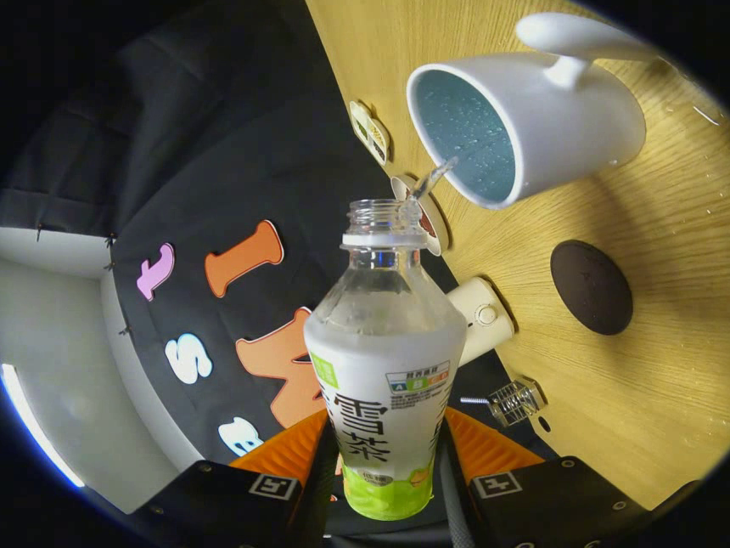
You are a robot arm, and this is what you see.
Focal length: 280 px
Point to the dark round coaster.
Answer: (592, 286)
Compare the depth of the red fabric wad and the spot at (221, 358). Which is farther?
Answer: I can't spot any red fabric wad.
